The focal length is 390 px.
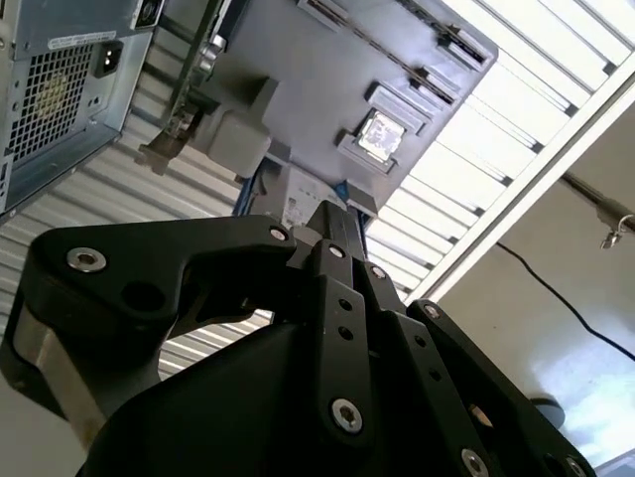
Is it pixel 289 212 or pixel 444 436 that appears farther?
pixel 289 212

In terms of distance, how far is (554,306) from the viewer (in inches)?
61.11

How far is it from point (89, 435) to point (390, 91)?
320 millimetres

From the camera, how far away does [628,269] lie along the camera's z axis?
1435 mm

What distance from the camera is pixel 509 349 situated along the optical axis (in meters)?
1.68

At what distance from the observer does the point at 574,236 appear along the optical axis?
1.34m

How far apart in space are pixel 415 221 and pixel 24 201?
12.79 inches

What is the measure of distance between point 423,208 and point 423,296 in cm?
12.0

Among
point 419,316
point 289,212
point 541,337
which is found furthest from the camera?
point 541,337

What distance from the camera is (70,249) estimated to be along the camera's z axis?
71mm

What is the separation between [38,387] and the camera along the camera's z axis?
75mm

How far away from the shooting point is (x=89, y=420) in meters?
0.06

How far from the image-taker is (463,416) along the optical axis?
0.240 ft

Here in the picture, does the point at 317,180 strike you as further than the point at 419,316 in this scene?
Yes

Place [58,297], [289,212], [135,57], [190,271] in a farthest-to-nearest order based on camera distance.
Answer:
[135,57], [289,212], [190,271], [58,297]

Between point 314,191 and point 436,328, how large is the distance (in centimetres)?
24.1

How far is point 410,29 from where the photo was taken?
11.95 inches

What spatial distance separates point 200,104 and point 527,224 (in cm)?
128.6

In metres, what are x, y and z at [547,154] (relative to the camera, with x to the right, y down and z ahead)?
(0.217, -0.078, 0.367)

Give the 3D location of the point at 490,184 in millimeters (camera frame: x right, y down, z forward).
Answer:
(170, -52, 382)

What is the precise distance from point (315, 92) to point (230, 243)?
264mm

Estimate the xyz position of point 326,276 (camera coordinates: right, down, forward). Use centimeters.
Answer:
(0.3, 1.0, 9.9)

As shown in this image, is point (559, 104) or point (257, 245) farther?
point (559, 104)
